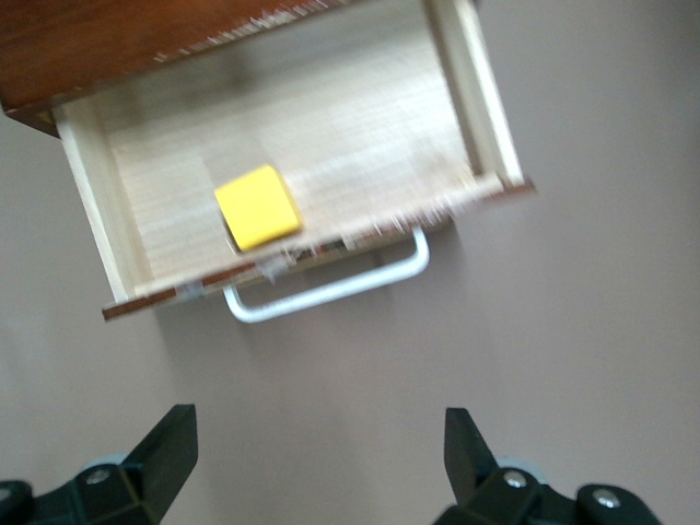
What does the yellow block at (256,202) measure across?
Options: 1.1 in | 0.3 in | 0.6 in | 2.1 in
2.1 in
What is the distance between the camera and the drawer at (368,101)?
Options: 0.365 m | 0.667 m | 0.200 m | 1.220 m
0.365 m
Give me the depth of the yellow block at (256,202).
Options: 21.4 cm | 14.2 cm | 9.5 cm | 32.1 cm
32.1 cm
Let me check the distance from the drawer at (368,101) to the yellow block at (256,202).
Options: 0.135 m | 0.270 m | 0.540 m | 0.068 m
0.135 m
